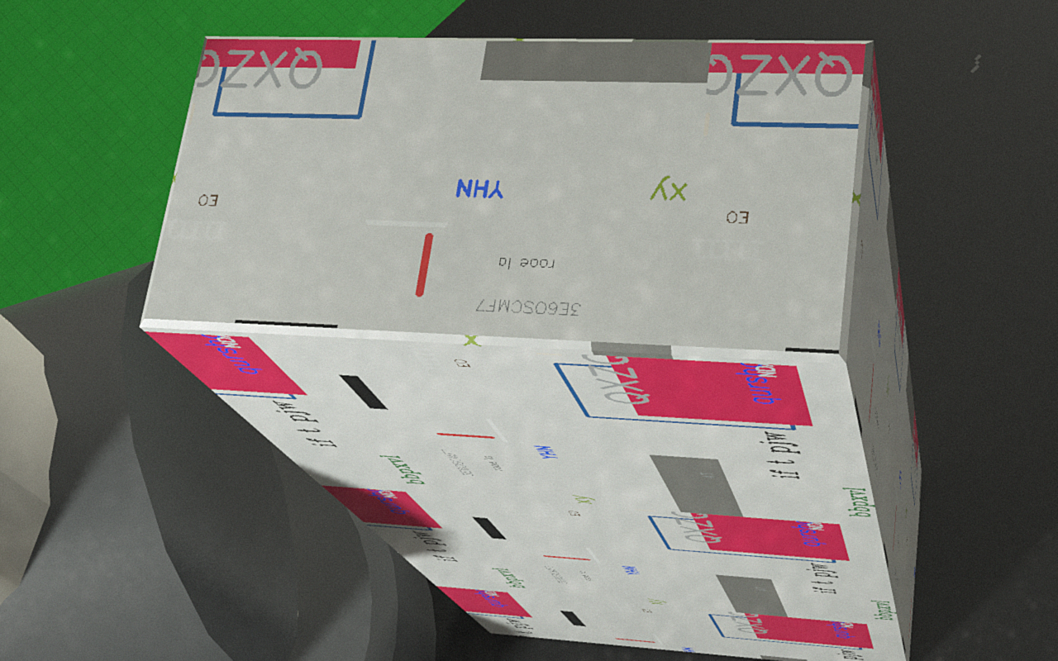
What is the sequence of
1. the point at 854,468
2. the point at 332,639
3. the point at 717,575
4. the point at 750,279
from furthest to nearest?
the point at 332,639
the point at 717,575
the point at 854,468
the point at 750,279

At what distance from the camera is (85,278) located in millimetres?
1268

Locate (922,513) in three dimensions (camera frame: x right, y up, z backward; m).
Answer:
(0.079, -0.037, -0.368)

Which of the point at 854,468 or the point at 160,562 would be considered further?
the point at 160,562

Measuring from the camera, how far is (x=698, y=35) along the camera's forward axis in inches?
16.54

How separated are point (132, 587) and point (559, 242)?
9.2 centimetres

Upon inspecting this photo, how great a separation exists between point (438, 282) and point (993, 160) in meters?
0.21

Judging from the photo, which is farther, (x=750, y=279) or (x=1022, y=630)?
(x=1022, y=630)

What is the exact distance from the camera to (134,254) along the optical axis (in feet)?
4.16

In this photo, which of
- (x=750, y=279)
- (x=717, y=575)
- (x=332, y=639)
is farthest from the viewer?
(x=332, y=639)

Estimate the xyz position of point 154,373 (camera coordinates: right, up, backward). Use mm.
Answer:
(-57, -6, -278)

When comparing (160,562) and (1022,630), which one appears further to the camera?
(1022,630)

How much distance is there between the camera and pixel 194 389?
29.5cm

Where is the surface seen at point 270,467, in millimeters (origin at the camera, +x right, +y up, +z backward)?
(-46, -24, -324)

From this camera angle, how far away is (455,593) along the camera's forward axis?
0.35 meters

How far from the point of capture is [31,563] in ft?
0.86

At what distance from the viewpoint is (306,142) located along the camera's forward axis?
0.739 ft

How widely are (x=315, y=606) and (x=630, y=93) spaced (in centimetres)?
16.7

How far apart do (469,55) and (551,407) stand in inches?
1.76

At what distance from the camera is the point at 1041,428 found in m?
0.37

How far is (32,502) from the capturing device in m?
0.26

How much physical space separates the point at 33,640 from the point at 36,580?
0.01 metres

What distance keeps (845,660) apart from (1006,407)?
6.3 cm
